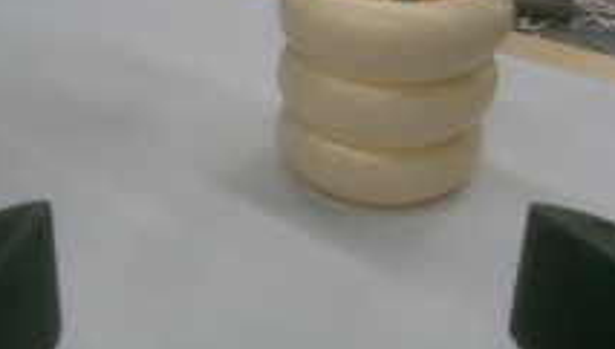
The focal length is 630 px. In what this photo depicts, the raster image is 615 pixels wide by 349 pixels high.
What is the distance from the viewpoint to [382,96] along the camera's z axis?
0.276 m

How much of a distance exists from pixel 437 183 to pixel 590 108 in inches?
5.92

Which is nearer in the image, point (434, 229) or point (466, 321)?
point (466, 321)

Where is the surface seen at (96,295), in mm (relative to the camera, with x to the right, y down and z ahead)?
(-89, 51, 255)

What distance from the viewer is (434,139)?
0.953 ft

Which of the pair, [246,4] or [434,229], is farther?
[246,4]

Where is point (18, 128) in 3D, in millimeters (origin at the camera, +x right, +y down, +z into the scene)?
(-173, -28, 358)

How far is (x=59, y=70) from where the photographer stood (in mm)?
419

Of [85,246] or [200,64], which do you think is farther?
[200,64]

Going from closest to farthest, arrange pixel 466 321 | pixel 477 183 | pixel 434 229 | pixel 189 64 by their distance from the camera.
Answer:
pixel 466 321 → pixel 434 229 → pixel 477 183 → pixel 189 64

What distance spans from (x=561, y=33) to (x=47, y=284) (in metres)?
2.363

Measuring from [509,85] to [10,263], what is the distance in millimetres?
391

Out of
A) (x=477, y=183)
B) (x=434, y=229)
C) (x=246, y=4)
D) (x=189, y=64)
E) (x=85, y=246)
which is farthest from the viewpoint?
(x=246, y=4)

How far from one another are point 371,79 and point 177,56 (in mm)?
214

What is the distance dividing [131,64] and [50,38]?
83 mm

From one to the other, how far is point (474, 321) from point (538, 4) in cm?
206.4

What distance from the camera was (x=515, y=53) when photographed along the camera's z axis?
20.42 inches

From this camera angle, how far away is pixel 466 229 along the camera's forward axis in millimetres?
303

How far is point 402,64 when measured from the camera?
0.264 m

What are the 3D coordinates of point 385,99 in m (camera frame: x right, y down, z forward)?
(0.032, -0.032, 0.276)

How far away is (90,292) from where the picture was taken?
0.256 metres

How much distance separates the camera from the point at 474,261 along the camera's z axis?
0.285 m

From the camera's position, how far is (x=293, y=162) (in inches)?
12.57
